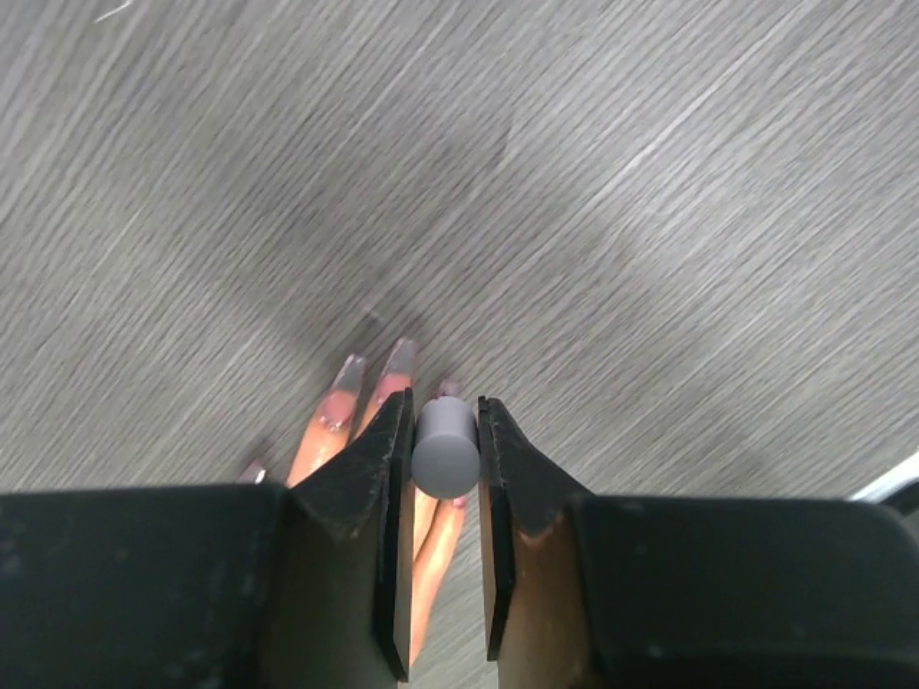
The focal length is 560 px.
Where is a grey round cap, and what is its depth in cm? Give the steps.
Pixel: (445, 451)
Endpoints: (445, 396), (445, 500)
Size in the image = 500 - 396 = 104 px
Actual size: about 2.5 cm
Distance = focal length * actual size / size in the image = 560 * 2.5 / 104 = 13.5 cm
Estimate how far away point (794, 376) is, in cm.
19.5
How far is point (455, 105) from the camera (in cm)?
16.7
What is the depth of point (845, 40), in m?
0.16
